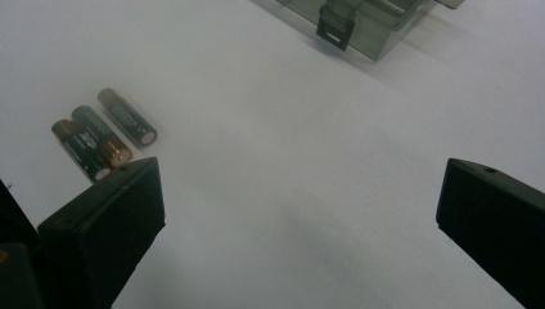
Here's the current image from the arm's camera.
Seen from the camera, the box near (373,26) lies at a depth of 184 mm.
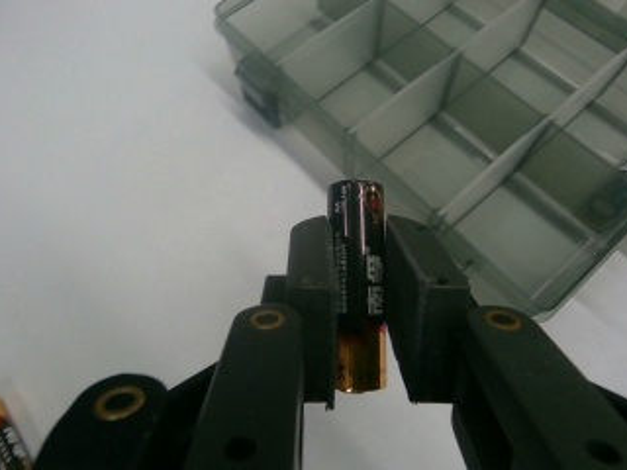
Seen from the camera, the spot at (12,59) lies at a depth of 254 mm.
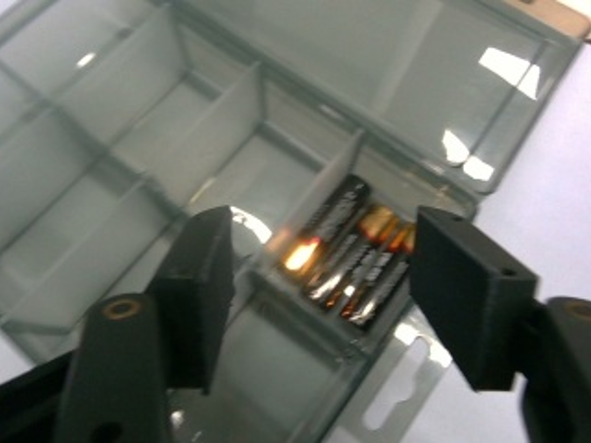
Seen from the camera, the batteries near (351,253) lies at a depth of 158 mm.
